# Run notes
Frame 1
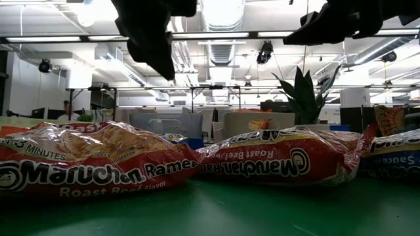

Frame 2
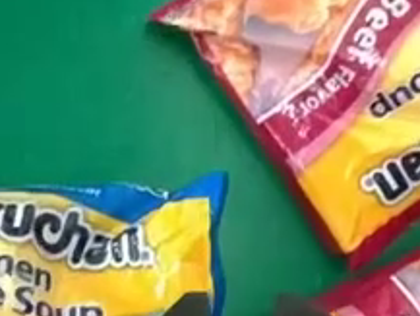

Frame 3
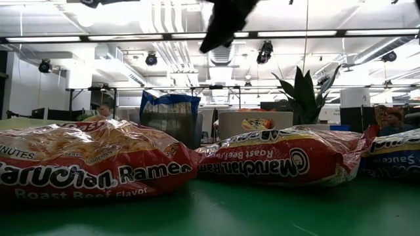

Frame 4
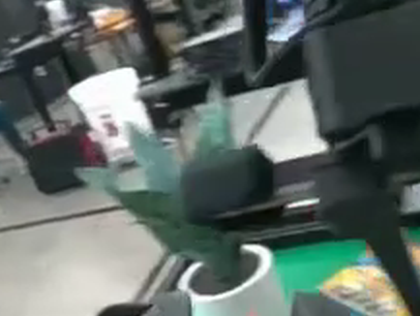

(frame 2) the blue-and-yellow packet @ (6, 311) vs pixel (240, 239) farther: pixel (240, 239)
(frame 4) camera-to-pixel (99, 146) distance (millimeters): 4383
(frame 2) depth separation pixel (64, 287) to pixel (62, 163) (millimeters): 42
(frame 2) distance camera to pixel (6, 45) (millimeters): 221
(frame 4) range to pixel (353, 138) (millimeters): 242
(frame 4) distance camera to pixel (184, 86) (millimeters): 1198
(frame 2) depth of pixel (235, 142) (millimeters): 226
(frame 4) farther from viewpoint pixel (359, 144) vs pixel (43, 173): pixel (43, 173)
